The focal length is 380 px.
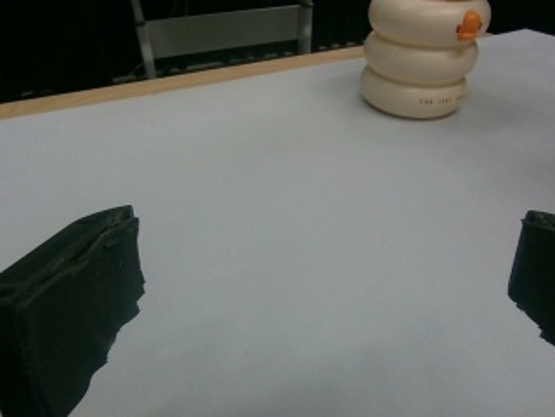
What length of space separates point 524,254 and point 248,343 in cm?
12.6

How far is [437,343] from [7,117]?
1.478 ft

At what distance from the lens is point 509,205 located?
251 mm

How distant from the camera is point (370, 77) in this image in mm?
354

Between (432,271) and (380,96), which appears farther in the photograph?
(380,96)

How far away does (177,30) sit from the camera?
158.4cm

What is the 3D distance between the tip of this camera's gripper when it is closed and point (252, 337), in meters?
0.087

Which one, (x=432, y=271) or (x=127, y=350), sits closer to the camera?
(x=127, y=350)

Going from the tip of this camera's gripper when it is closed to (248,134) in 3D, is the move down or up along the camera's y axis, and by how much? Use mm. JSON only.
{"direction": "up", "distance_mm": 72}

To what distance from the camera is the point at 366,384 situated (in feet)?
0.521

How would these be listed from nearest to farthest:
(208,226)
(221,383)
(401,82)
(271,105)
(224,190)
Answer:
(221,383)
(208,226)
(224,190)
(401,82)
(271,105)

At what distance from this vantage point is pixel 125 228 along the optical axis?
0.261 feet

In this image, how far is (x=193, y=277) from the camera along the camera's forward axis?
0.206 meters

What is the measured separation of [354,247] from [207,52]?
5.798ft

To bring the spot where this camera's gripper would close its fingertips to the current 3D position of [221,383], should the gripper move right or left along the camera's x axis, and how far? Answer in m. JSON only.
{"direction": "left", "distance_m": 0.037}

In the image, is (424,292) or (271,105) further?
(271,105)

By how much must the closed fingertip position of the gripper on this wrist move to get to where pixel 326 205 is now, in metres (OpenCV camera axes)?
(0.020, -0.009, 0.139)

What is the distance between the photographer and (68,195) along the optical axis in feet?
0.864

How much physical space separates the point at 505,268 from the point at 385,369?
0.099 metres

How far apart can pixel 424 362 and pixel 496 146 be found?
0.224 m

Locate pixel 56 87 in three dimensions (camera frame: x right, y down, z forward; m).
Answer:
(-0.937, -0.511, 1.617)

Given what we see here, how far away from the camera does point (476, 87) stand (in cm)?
41.0

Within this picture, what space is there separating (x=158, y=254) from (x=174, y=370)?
0.242 ft

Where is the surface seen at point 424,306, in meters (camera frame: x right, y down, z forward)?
(0.075, 0.050, 0.189)

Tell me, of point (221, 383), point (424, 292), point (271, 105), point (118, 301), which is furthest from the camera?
point (271, 105)

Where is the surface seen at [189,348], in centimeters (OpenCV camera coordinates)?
(-4.0, 6.4, 17.4)

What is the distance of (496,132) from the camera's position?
0.329 meters
